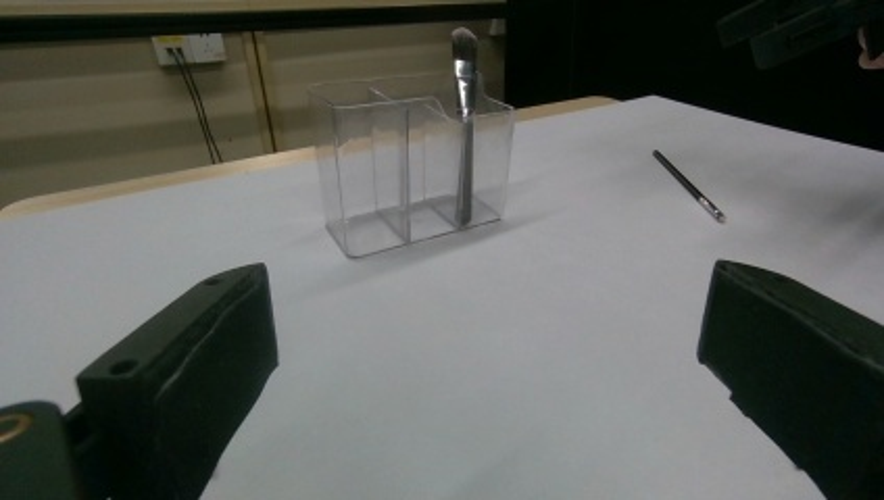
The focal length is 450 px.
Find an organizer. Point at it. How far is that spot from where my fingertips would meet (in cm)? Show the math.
Where the fingertips would meet: pixel (481, 279), depth: about 11.4 cm
Organizer: pixel (388, 123), depth: about 26.3 cm
Ahead = object depth - fingertip depth = 26.3 - 11.4 = 14.9 cm
Right of the fingertips: about -4.1 cm
Down from the fingertips: about -8.1 cm
Straight-line distance = sqrt(ahead^2 + right^2 + down^2) = sqrt(14.9^2 + (-4.1)^2 + (-8.1)^2) = 17.4 cm
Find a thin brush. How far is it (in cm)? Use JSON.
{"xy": [465, 44], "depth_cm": 32.6}
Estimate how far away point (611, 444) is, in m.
0.19
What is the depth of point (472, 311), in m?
0.26
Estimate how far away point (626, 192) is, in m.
0.40
